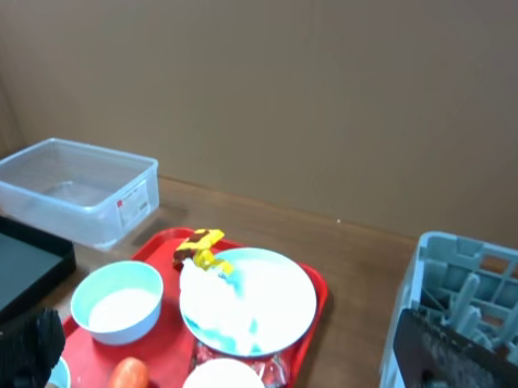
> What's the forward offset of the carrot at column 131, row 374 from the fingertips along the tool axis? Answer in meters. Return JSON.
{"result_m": 0.191}
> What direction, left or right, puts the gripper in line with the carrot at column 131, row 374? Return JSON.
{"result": "left"}
